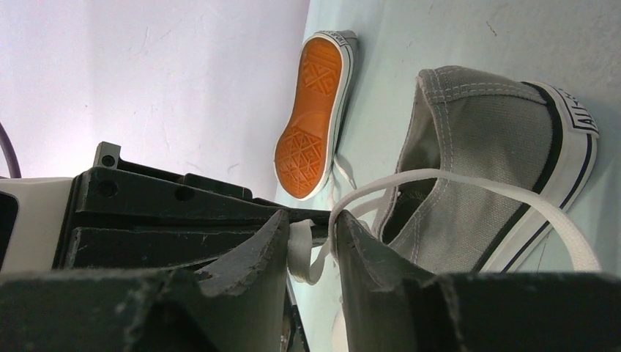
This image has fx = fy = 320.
- How far the fingers are from the grey shoe at column 505, row 131? Tell me briefly.
- approx 9.1 cm
- depth from camera for the orange sole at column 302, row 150
Answer in a sentence.
- The camera is 43.2 cm from the orange sole.
- Is the orange sole found on the right side of the jaws from the camera's view? Return a boolean.
- False
